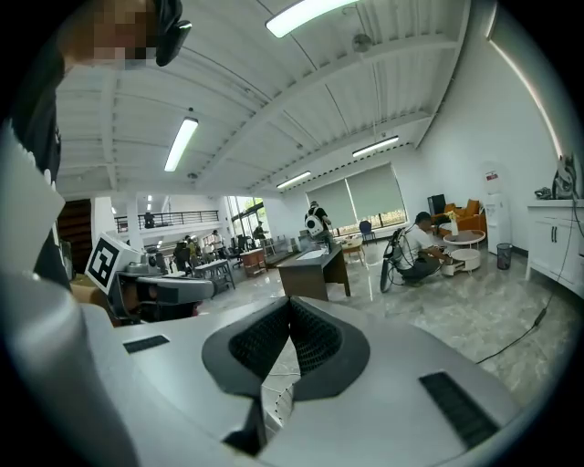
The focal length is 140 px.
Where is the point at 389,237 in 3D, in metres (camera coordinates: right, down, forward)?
(3.275, 0.209, 4.140)

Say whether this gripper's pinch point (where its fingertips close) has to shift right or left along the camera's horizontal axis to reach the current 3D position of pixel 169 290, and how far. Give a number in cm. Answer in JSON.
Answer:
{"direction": "left", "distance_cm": 14.6}

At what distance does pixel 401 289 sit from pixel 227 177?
427.4 centimetres

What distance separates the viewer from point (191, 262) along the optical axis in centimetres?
320.1

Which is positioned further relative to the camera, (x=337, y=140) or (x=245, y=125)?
(x=337, y=140)

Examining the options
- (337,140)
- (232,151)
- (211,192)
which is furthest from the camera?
(211,192)

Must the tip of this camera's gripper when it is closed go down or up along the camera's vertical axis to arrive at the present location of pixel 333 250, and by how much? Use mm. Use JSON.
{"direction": "down", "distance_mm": 165}

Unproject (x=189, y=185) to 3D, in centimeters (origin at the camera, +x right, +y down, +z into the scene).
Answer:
(-262.6, -116.6, 292.8)

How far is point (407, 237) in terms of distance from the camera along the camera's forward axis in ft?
4.323

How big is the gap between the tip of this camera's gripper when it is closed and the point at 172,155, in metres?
2.496

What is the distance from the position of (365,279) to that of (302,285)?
140.2 centimetres

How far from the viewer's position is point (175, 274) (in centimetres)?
228.8

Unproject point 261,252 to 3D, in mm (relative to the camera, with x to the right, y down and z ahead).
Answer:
(-970, 641, 4171)

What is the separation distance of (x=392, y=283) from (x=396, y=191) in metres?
3.500

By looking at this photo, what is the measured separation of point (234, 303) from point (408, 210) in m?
5.376

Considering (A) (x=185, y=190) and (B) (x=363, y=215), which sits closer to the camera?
(A) (x=185, y=190)

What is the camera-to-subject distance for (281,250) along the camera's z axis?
535.3 cm

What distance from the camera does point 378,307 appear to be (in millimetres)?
1274

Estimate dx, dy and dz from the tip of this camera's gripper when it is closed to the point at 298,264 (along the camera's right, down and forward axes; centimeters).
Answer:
(6.2, 24.9, 114.8)

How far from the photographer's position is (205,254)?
3.677m

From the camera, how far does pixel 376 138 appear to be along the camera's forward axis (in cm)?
275.5

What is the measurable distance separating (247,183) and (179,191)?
2.000 meters

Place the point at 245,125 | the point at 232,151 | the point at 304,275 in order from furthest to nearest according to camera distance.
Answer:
the point at 232,151 → the point at 245,125 → the point at 304,275

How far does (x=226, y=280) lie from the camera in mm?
3346

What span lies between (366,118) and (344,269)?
2.919 m

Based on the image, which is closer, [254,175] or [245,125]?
[245,125]

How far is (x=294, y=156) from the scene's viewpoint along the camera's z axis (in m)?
3.237
